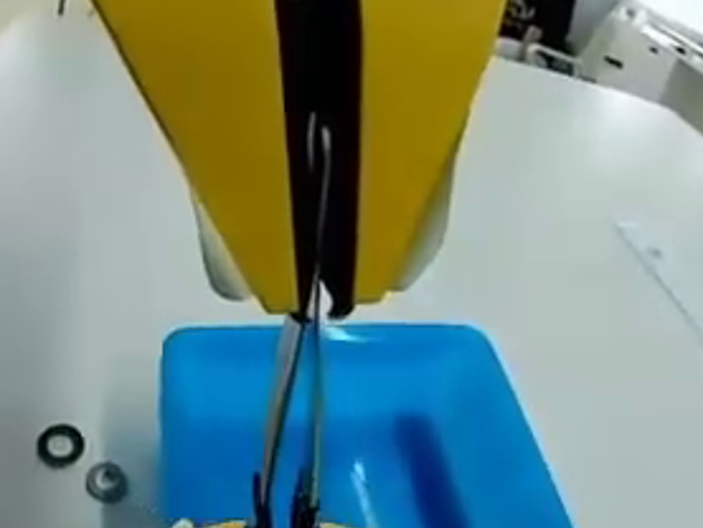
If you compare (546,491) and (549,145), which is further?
(549,145)

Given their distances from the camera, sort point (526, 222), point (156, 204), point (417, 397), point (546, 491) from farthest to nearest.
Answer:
point (526, 222)
point (156, 204)
point (417, 397)
point (546, 491)

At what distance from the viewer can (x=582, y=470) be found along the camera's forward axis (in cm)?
22.9

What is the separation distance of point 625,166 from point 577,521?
0.48m

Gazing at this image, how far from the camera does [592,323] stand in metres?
0.32

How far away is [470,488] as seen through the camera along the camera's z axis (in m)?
0.19

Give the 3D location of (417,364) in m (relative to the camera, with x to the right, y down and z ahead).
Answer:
(0.026, 0.039, 0.209)

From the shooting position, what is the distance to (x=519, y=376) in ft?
0.88

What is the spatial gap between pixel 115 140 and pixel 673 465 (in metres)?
0.41

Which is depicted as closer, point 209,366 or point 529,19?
point 209,366

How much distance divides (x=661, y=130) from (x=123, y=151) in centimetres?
81.9

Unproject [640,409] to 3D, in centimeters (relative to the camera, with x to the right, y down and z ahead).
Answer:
(16.9, 8.1, 27.1)

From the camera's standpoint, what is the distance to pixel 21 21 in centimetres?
53.2

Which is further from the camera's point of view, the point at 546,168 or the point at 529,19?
the point at 529,19

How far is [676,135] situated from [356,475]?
2.842 feet

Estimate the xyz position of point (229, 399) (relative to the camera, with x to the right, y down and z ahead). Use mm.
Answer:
(-45, 50, 191)

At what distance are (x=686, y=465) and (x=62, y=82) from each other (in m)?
0.55

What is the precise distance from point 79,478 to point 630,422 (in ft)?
0.90

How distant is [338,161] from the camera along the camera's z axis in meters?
0.06

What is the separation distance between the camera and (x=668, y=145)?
71.2 cm

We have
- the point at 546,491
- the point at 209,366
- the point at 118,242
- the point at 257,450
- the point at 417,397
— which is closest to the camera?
the point at 546,491

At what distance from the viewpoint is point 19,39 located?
0.48 m

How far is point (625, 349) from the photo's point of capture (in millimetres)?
309
